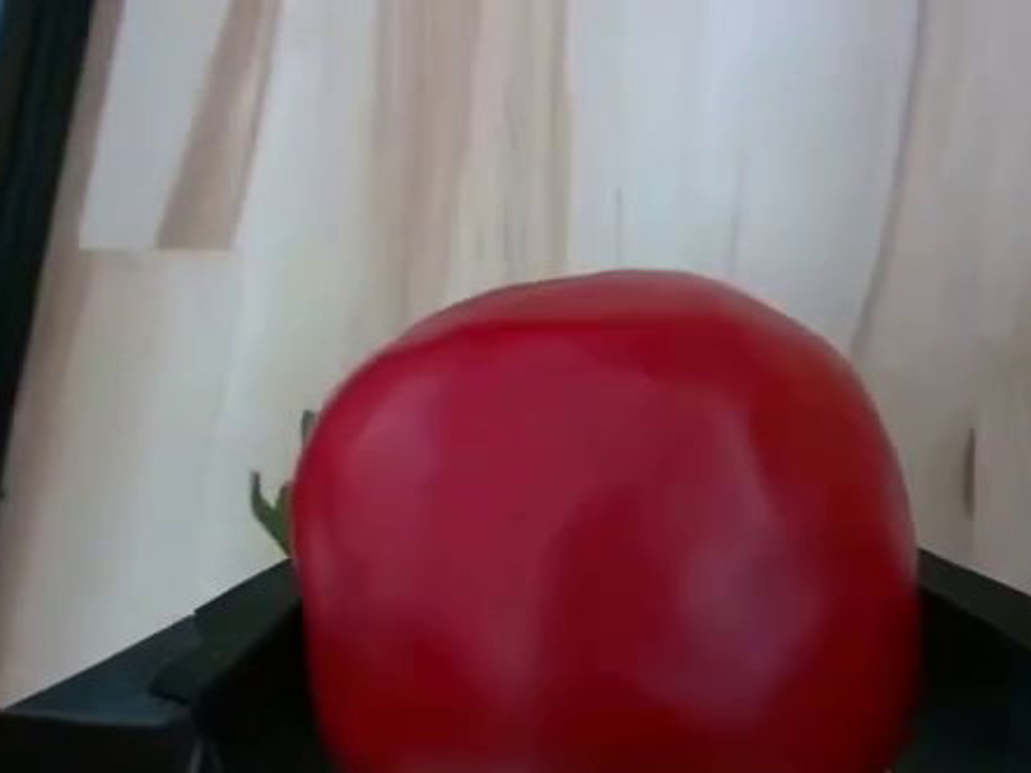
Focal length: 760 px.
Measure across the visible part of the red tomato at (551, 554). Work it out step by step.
Actual span ≈ 6.2 cm
Opposite edges: (299, 554), (913, 554)
Span in pixels = 913 - 299 = 614 px
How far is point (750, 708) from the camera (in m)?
0.07
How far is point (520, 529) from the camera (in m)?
0.07
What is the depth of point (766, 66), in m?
0.13
